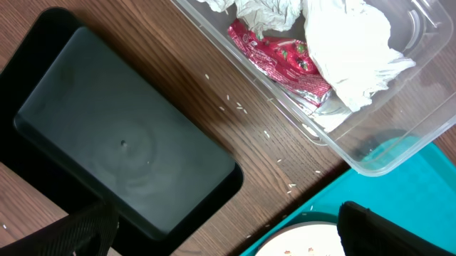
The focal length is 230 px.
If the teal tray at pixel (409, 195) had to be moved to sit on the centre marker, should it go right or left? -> left
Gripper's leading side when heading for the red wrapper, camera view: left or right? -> right
